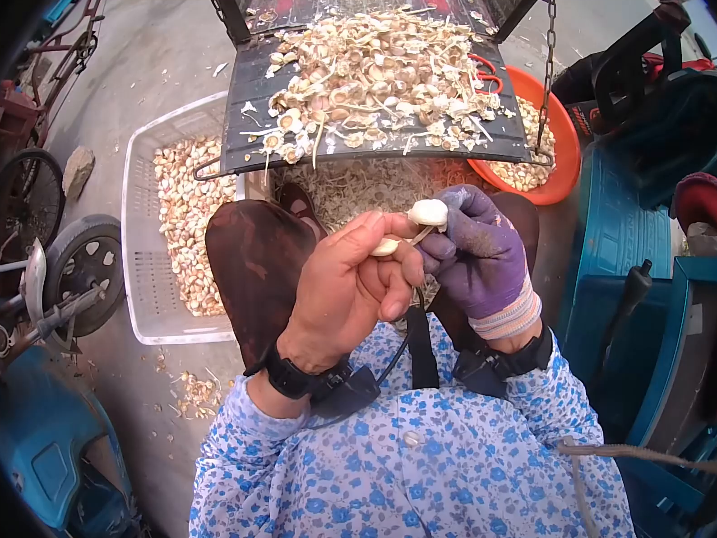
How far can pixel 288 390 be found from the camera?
21.2cm

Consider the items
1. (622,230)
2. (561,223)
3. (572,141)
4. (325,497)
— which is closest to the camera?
(325,497)

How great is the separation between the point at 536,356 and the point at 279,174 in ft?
2.569

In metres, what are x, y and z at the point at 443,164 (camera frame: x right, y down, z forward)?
(0.263, -0.331, 0.797)

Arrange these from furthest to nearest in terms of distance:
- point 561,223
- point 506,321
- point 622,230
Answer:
point 561,223
point 622,230
point 506,321

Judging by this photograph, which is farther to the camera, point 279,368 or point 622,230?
point 622,230

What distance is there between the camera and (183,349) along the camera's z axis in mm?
808

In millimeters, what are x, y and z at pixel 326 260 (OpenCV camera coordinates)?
(-22, -6, 191)

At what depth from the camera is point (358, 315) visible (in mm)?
219

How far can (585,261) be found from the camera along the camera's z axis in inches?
21.54

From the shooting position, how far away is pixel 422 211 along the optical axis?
0.192 metres

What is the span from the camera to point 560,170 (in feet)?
2.403

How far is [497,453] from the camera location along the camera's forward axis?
0.605 feet

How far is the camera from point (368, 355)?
0.349m

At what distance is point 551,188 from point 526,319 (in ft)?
2.595

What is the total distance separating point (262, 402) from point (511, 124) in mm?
562

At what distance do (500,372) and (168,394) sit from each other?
112.3cm

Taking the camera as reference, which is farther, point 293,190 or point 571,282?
point 293,190

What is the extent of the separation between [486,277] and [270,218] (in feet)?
0.923

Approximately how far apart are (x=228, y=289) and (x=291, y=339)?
0.582 feet

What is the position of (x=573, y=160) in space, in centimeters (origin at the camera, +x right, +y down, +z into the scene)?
(72.7, -38.3, 68.6)

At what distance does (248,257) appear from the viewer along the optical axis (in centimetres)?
32.5

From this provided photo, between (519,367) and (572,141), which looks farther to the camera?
(572,141)
